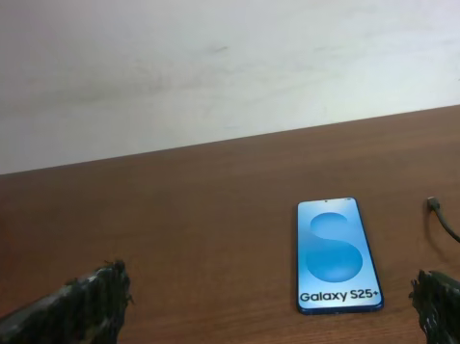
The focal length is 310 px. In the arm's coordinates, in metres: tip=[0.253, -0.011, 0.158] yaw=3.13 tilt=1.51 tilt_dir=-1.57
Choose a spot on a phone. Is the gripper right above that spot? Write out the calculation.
Phone: pixel (339, 289)
Spot straight below the gripper: below the image
Offset right in the image ≈ 0.034 m
Offset up in the image ≈ 0.129 m
Image right, in the arm's axes = (cos(yaw), sin(yaw)) = (cos(3.13), sin(3.13)) = (-1.000, 0.012)
Image up, in the arm's axes = (-sin(yaw), cos(yaw)) = (-0.012, -1.000)
Move = offset right × image right + offset up × image up = 0.034 × (-1.000, 0.012) + 0.129 × (-0.012, -1.000) = (-0.036, -0.129) m
New position = tip + move = (0.253, -0.011) + (-0.036, -0.129) = (0.217, -0.140) m
Distance to move = √((-0.036)² + (-0.129)²) = 0.134 m
Lined up (within 0.02 m)? 0.134 ≥ 0.02, so no
